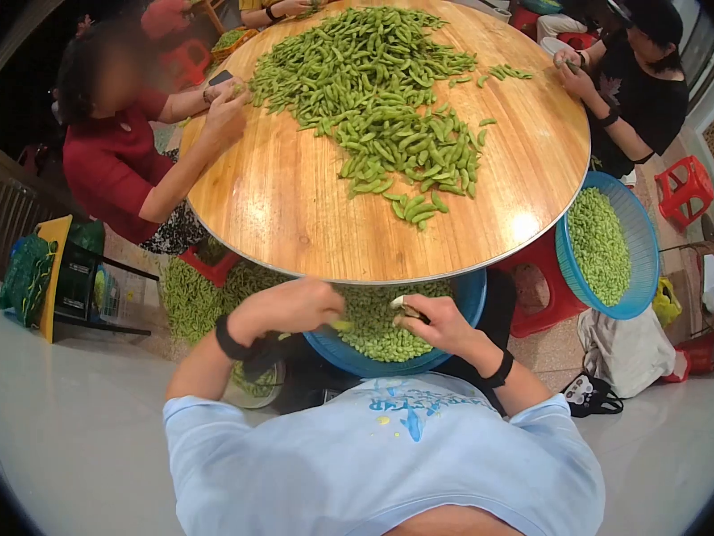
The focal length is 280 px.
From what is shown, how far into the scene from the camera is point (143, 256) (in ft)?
4.927

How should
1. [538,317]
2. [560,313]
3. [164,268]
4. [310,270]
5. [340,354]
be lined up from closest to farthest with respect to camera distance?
[310,270]
[340,354]
[560,313]
[538,317]
[164,268]

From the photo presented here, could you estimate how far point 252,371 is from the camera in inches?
12.99

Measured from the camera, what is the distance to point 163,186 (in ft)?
1.590

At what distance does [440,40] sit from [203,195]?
2.467ft

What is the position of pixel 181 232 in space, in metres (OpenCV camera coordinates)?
(-0.581, -0.112, 0.768)

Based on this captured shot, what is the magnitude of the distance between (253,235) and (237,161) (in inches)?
7.63

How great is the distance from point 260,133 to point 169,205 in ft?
0.888

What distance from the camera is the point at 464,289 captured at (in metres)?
0.605

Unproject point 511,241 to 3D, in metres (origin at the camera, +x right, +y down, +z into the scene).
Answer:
(0.255, -0.043, 0.401)

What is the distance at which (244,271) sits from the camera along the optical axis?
3.870ft

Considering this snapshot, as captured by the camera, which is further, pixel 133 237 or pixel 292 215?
pixel 133 237

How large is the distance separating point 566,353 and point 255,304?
4.197 feet

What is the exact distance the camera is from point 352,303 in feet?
2.203

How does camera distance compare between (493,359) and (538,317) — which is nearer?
(493,359)

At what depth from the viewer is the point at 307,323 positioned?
12.52 inches

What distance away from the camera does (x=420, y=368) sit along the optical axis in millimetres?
501

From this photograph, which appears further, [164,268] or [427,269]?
[164,268]

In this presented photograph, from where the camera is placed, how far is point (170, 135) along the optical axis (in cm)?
165.5

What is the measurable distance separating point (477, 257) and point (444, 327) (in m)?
0.138

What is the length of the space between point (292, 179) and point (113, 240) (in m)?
2.164

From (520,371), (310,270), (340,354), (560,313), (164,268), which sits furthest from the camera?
(164,268)

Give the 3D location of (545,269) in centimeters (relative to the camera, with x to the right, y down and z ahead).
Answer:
(57.8, 1.0, 70.0)
